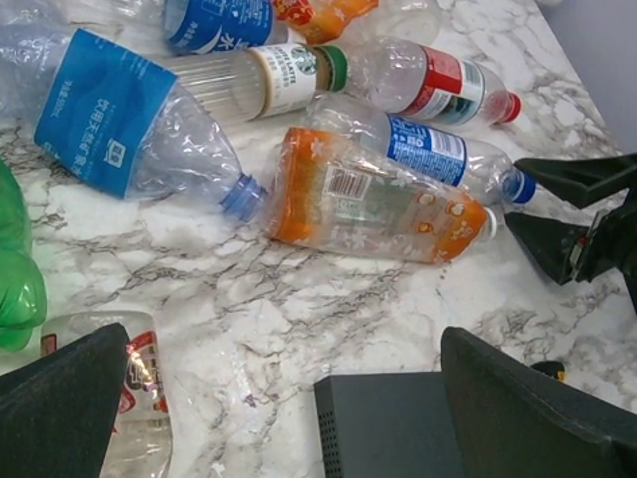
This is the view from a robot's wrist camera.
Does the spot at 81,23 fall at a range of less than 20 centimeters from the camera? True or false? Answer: False
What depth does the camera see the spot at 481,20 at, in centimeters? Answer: ~68.5 centimeters
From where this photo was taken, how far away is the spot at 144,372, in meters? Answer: ~0.264 meters
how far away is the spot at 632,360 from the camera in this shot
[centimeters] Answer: ~52.2 centimeters
